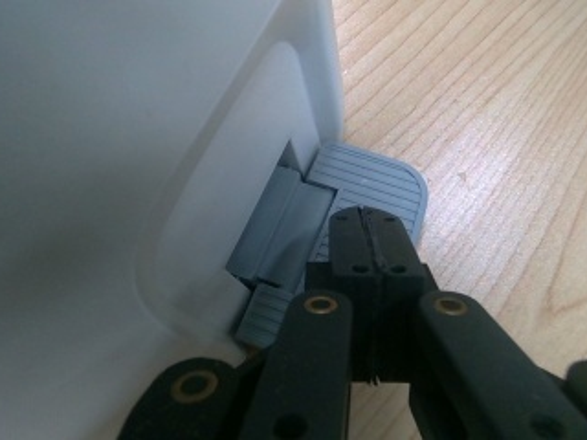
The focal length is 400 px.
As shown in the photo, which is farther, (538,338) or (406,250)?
(538,338)

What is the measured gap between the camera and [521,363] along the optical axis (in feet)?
0.176

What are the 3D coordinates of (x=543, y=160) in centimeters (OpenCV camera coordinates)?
(8.2, -2.0, 12.5)

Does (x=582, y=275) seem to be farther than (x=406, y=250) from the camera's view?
Yes

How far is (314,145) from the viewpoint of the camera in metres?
0.124

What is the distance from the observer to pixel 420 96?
14.6 cm

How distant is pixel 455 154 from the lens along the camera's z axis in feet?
0.435

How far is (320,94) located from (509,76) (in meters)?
0.081

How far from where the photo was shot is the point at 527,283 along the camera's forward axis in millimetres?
110

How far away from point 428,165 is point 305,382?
100mm

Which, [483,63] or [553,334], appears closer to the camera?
[553,334]

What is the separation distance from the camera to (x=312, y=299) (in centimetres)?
7.2

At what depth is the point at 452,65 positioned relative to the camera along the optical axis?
149 millimetres

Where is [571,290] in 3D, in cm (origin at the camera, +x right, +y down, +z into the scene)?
(7.9, 2.0, 10.7)

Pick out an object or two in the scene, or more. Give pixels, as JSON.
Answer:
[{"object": "grey ribbed foot pedal", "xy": [371, 180]}]

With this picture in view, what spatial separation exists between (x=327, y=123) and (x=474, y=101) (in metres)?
0.059

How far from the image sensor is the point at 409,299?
0.074 m

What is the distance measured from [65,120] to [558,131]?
0.467 feet
